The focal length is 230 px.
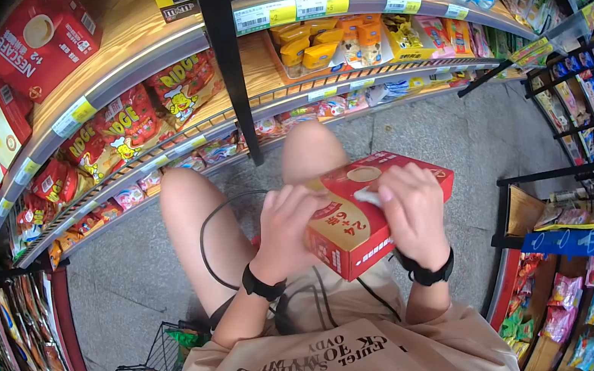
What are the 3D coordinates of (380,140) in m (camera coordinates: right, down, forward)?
(0.355, -0.196, 0.946)

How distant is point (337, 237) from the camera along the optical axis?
0.742ft

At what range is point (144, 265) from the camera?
2.549 feet

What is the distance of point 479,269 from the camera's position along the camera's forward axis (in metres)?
0.957

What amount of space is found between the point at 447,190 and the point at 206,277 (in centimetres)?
41.5

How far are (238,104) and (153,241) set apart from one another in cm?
73.3

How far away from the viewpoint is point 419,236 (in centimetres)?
21.5

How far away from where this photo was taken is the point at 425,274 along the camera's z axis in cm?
24.0

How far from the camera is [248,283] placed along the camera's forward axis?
0.290m

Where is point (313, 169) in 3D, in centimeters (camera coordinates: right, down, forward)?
(2.8, -2.7, 39.9)

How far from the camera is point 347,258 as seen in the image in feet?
0.698

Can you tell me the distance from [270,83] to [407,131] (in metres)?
0.741

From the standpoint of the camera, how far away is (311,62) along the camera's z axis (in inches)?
17.22

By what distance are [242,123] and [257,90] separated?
0.125 metres

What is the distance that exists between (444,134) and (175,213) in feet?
3.957

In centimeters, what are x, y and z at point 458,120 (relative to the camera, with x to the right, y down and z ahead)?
(89.5, -38.0, 103.5)

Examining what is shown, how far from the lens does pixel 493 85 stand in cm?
116.4
